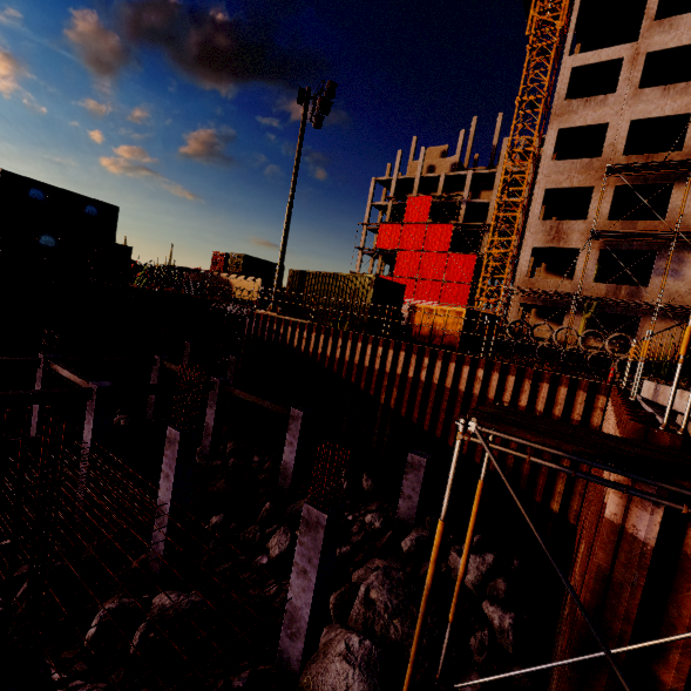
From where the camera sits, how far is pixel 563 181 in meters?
25.7

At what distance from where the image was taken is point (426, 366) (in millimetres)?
13986

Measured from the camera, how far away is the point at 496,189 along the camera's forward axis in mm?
51219

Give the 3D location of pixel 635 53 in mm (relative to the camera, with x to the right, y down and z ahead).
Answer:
(18058, -18206, 23758)

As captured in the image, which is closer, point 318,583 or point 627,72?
point 318,583

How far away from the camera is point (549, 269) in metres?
33.1

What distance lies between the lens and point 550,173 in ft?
85.7

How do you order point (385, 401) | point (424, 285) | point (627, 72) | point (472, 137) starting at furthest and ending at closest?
point (472, 137)
point (424, 285)
point (627, 72)
point (385, 401)

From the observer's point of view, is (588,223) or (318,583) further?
(588,223)

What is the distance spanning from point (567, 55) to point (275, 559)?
114ft

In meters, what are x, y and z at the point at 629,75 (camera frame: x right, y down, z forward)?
(17.80, -16.92, 23.88)

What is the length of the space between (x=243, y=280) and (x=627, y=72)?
107 feet

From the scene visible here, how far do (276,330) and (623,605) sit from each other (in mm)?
16055

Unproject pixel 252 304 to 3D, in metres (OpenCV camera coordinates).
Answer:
(-8.81, -3.89, 35.60)

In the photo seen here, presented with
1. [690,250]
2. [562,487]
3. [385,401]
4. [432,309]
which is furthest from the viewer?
[690,250]

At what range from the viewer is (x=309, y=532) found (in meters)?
7.41

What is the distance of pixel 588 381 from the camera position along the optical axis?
1116 centimetres

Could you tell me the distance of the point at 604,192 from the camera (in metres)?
24.4

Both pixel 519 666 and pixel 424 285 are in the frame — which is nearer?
pixel 519 666

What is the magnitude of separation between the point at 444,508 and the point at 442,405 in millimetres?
10275

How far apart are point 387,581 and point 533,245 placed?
2486 cm

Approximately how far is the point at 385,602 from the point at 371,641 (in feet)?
3.66

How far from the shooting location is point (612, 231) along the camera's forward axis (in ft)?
74.1
